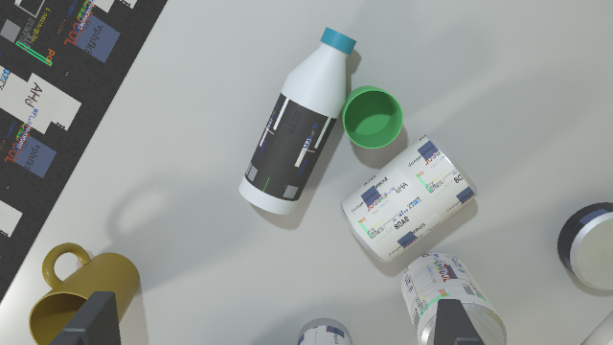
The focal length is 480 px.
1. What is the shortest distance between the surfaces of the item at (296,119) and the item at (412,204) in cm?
3.7
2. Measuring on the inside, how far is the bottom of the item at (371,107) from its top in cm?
5.0
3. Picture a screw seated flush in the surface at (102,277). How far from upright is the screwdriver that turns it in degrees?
86
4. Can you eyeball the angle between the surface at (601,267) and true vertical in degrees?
90
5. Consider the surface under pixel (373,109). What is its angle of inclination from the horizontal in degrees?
0
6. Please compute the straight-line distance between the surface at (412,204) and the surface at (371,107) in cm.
10.8
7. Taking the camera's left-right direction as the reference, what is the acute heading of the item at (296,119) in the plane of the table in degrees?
66
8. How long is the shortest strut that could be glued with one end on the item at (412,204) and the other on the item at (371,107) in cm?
1.9
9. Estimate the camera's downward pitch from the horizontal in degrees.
74
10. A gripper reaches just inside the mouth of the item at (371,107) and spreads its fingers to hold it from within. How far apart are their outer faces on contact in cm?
5.0
